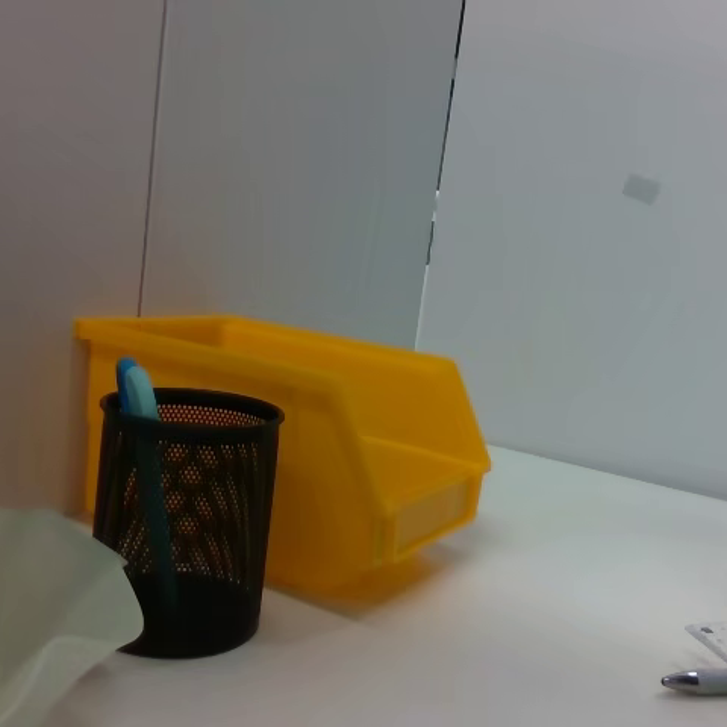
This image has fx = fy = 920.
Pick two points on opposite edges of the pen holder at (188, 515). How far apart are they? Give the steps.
Actual size ≈ 13.0 cm
Edges: (161, 657), (194, 389)
Size in pixels = √((194 − 161)² + (657 − 389)²) = 270 px
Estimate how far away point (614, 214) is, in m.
0.862
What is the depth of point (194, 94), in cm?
59.4
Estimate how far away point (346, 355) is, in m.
0.608
